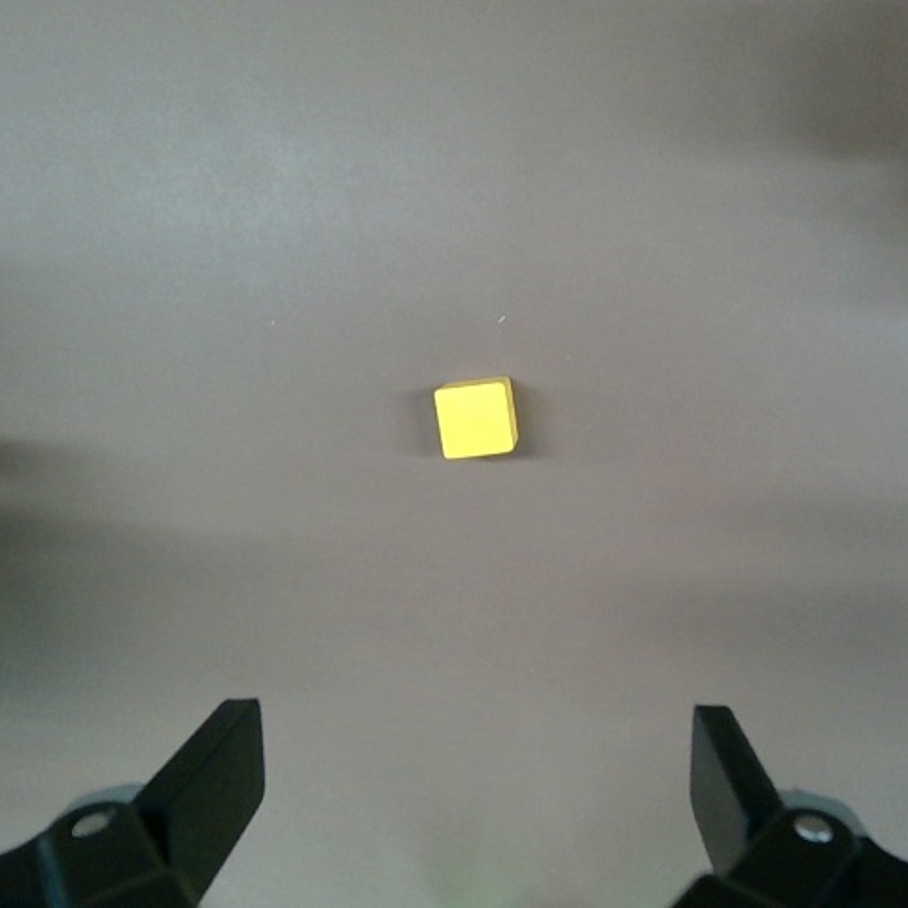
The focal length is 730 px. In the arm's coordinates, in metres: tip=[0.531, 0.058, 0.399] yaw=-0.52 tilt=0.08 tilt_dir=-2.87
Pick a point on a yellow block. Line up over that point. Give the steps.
Yellow block: pixel (475, 411)
Going straight down, the gripper lands at: (542, 444)
Error right in the image ≈ -0.044 m
Error up in the image ≈ 0.031 m
Image right, in the arm's axes = (cos(yaw), sin(yaw)) = (cos(-0.52), sin(-0.52)) = (0.868, -0.497)
Image up, in the arm's axes = (-sin(yaw), cos(yaw)) = (0.497, 0.868)
Move = error right · image right + error up · image up = -0.044 · (0.868, -0.497) + 0.031 · (0.497, 0.868) = (-0.023, 0.049) m
New position = tip + move = (0.531, 0.058) + (-0.023, 0.049) = (0.508, 0.107) m
Length of the move = √((-0.023)² + 0.049²) = 0.054 m
Already lined up (within 0.02 m)? 0.054 ≥ 0.02, so no
